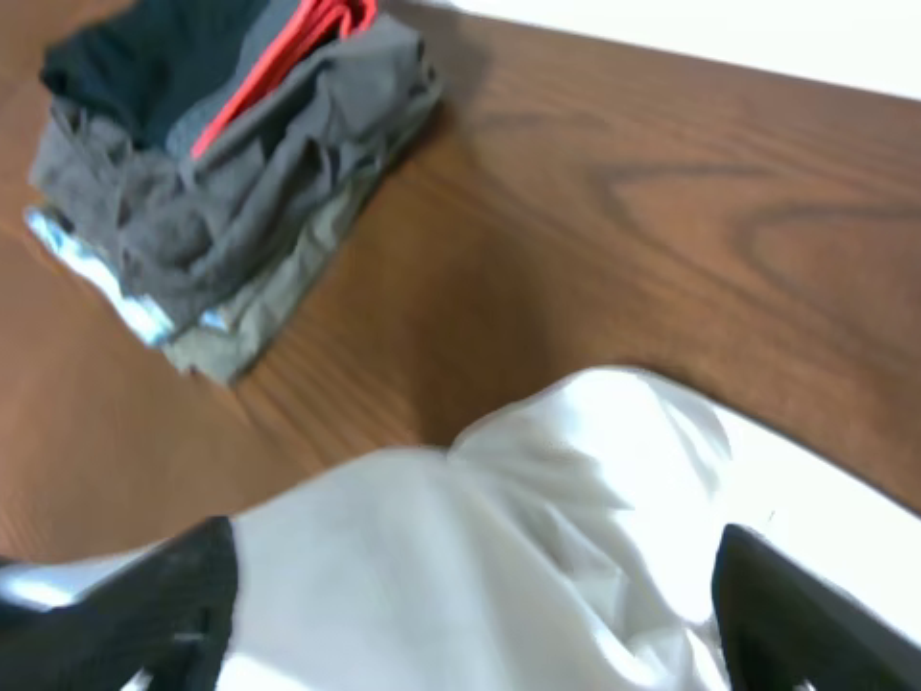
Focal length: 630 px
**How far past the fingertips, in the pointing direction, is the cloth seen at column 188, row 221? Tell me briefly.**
Approximately 312mm.

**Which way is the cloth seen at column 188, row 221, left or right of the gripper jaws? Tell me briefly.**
Pretty sure it's left.

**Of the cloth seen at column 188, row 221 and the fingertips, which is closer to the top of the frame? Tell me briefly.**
The cloth seen at column 188, row 221 is nearer the top of the frame than the fingertips.

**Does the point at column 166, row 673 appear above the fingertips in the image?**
No.

